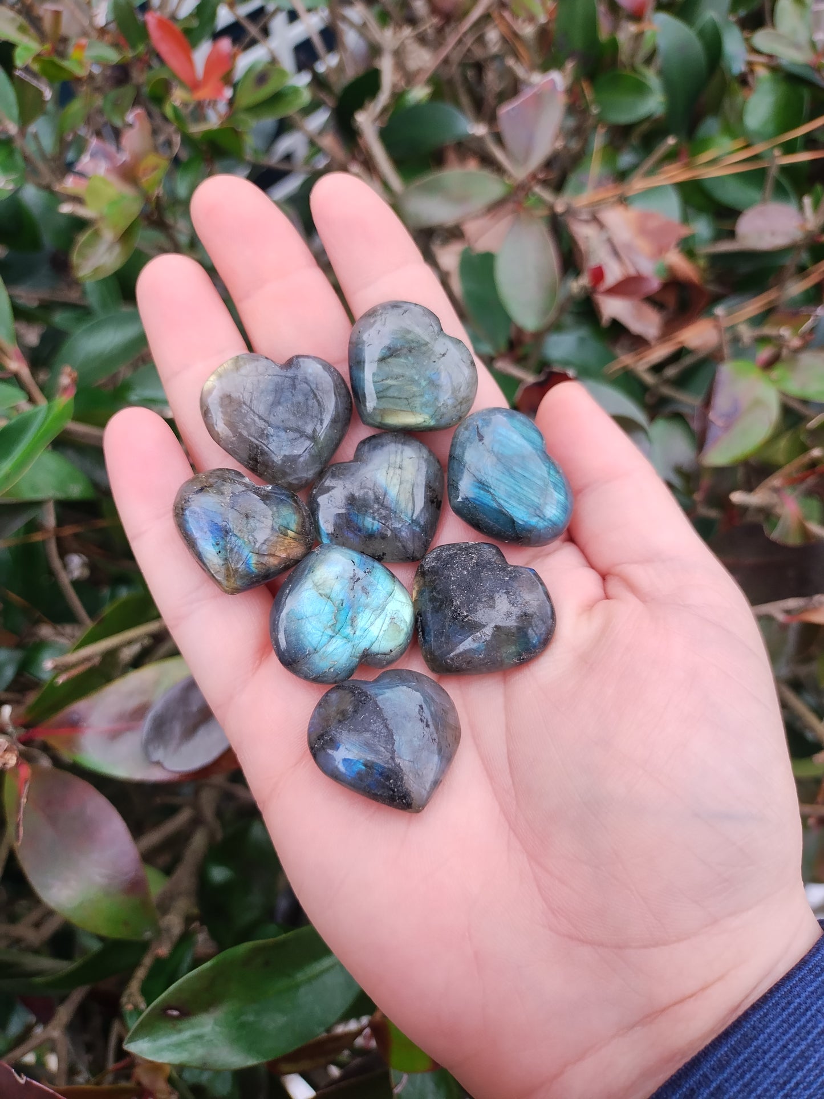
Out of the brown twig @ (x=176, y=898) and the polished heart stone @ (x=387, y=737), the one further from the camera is the brown twig.
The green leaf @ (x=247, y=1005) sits 239 millimetres from the camera.
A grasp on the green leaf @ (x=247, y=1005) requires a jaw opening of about 24 millimetres.
